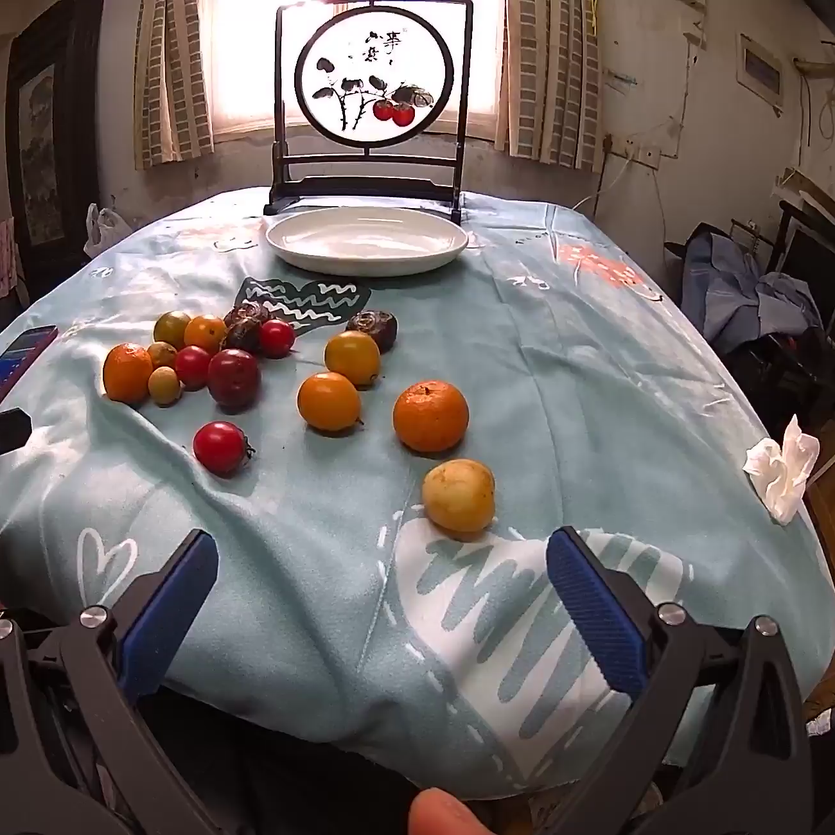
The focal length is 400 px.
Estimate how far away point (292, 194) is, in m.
0.675
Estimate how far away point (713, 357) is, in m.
0.331
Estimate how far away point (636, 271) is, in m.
0.507
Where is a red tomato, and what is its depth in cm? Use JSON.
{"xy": [219, 444], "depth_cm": 20.6}
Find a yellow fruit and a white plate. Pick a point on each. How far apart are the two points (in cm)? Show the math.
Yellow fruit: pixel (458, 488), depth ≈ 17.7 cm
White plate: pixel (373, 241), depth ≈ 50.4 cm
Gap across the image ≈ 27.9 cm
Depth gap = 50.4 - 17.7 = 32.7 cm
Straight-line distance = sqrt(gap across the image^2 + depth gap^2) = sqrt(27.9^2 + 32.7^2) = 43.0 cm
